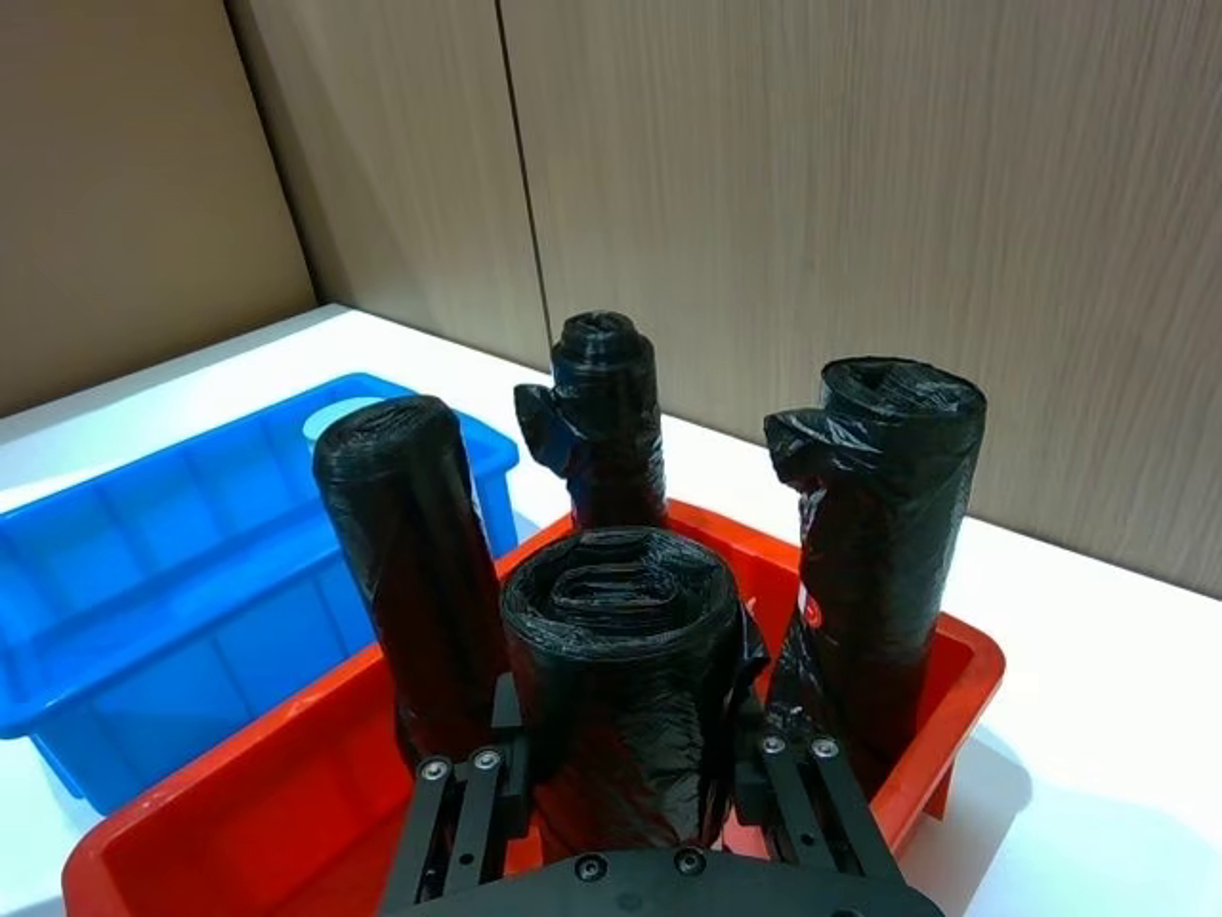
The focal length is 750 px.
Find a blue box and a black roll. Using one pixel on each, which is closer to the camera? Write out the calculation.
Blue box: at (180, 593), depth ≈ 43.0 cm
Black roll: at (392, 476), depth ≈ 20.7 cm
Depths: 20.7 < 43.0
Closer: black roll
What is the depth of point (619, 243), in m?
0.52
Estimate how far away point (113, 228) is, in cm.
71.4
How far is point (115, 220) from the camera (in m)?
0.71
